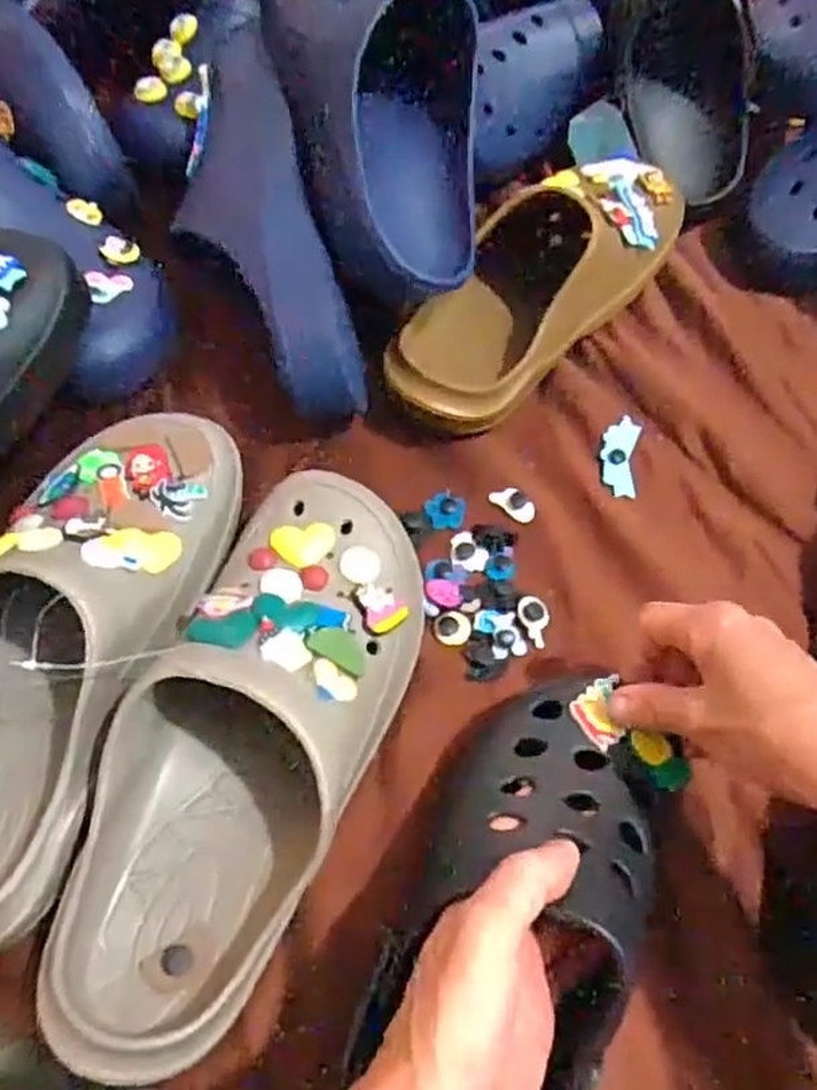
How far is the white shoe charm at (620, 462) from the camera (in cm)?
53.5
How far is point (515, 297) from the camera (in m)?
0.509
